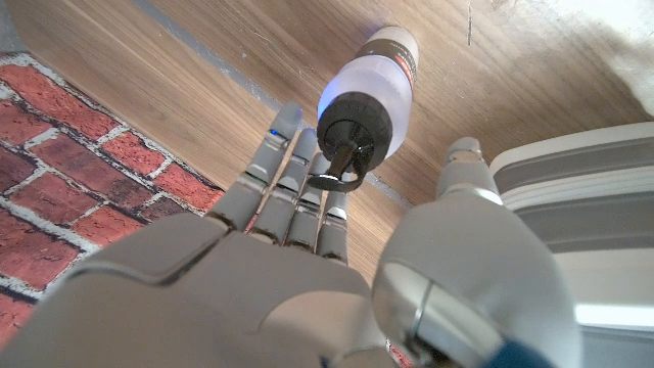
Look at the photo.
**Question:** the camera and the bucket at (572, 204) more than 0.07 meters apart? Yes or no?
**Answer:** yes

**Question:** How far off is pixel (266, 24) from whoever took this picture (meters)? No need to be exact.
**Answer:** roughly 0.26 meters

**Question:** distance camera pixel (453, 32)
Report lengths in meters. No need to be exact.
**Answer:** roughly 0.22 meters

